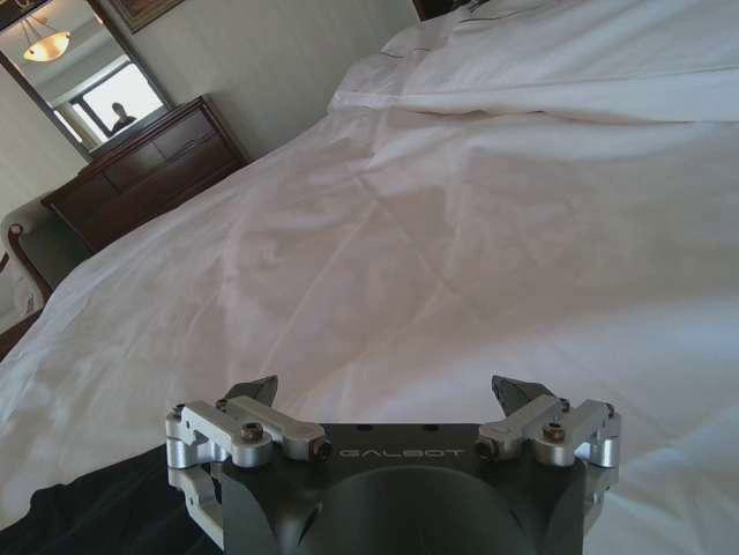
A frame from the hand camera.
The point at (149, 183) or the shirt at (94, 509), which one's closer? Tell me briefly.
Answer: Going with the shirt at (94, 509).
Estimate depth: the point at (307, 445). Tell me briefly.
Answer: Close to 11.9 centimeters.
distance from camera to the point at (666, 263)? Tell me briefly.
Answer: It's about 27.5 centimeters away.
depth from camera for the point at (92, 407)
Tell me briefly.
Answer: The camera is 56.0 centimeters from the point at (92, 407).
